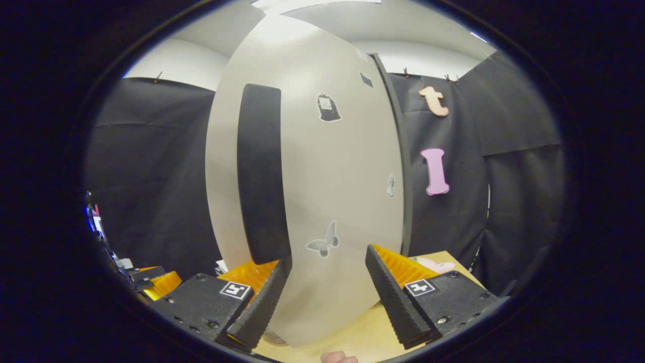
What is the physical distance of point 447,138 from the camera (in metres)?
0.751

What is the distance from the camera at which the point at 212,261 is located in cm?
81.2

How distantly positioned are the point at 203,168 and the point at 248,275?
1.116 meters

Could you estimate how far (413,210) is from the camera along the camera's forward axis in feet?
2.698

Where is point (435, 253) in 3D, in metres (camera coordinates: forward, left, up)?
(0.796, -0.734, -0.510)

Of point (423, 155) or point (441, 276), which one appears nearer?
point (441, 276)

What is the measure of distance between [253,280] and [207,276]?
32mm

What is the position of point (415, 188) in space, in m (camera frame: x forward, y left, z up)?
(0.816, -0.519, -0.020)

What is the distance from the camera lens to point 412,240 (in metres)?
0.832

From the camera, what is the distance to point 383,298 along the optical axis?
0.269 ft

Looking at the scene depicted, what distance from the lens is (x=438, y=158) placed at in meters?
0.764

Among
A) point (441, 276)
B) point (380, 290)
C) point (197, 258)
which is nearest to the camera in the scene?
point (441, 276)

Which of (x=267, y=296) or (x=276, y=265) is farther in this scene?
(x=276, y=265)

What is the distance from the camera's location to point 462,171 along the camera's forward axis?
2.387ft

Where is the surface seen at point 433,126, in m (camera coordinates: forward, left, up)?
(0.779, -0.682, 0.411)

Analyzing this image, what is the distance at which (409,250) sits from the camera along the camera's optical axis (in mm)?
841

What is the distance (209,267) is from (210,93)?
1.519 metres

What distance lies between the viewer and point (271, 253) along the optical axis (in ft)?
0.376

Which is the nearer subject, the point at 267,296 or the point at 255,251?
the point at 267,296

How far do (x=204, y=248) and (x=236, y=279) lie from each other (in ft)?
3.603

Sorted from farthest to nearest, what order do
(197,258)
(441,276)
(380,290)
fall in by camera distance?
(197,258) > (380,290) > (441,276)

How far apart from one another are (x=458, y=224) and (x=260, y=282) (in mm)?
1136

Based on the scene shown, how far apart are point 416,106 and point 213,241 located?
66.39 inches
